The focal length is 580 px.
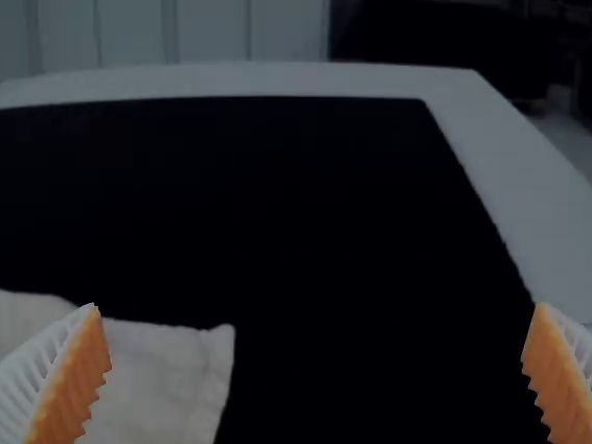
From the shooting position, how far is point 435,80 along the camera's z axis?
3.289ft

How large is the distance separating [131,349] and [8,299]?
128 millimetres

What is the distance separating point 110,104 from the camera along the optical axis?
83.3 centimetres

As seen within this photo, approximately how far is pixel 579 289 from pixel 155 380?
36.1 centimetres

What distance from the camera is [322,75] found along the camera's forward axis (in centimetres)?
99.0

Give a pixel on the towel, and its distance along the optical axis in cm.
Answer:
(159, 387), 34.1 cm

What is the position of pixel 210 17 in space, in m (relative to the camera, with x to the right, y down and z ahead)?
(-0.511, -1.219, 3.213)

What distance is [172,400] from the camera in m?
0.333

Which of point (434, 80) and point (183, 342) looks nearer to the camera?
point (183, 342)

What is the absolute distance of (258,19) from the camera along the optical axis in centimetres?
322.7

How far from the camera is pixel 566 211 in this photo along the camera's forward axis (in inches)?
22.91

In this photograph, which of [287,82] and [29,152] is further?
[287,82]

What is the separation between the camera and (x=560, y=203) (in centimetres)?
59.8

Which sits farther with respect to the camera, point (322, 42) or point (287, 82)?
point (322, 42)

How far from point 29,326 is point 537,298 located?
16.05 inches

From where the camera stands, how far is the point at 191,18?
321.1 centimetres

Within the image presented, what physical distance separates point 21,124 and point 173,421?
629 millimetres

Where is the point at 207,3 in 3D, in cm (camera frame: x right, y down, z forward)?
(-52.7, -129.4, 316.5)
